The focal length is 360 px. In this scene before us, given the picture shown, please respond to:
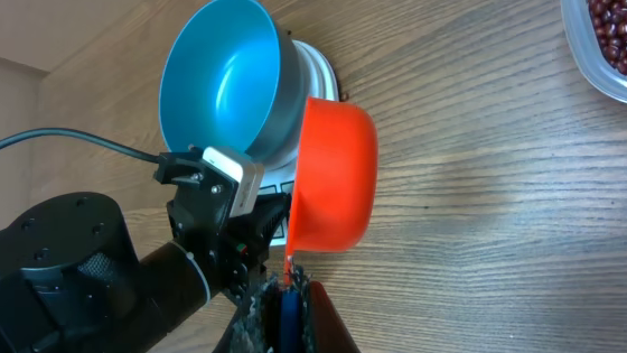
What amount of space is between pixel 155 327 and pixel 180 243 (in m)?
0.060

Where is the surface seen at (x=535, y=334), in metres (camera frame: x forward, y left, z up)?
(0.264, -0.156, -0.111)

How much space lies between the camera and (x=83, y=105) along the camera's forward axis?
28.04 inches

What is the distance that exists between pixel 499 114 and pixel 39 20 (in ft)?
2.610

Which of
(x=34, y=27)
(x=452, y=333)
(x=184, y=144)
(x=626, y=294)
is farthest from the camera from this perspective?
(x=34, y=27)

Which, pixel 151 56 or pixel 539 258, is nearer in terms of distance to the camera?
pixel 539 258

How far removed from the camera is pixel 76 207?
197 mm

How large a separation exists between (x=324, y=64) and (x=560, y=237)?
0.245 m

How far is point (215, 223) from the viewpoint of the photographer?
25.3cm

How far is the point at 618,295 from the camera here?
24.2 centimetres

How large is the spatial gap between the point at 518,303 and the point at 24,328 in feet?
1.019

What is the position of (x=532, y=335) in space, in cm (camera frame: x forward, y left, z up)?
(26.5, -15.5, -11.2)

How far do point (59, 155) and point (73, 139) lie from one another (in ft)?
0.207

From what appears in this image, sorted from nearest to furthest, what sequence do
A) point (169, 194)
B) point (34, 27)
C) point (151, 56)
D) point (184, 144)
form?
point (184, 144) < point (169, 194) < point (151, 56) < point (34, 27)

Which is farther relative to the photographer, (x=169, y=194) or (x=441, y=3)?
(x=169, y=194)

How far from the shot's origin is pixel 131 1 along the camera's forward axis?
24.58 inches

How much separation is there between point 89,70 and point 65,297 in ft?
2.264

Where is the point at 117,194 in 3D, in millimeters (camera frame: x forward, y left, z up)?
(603, 335, -31)

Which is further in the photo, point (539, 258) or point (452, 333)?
point (452, 333)

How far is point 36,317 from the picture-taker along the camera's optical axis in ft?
0.594

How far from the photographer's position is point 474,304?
287 mm

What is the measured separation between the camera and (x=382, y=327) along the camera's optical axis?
326 mm

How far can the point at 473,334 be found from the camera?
0.286 meters
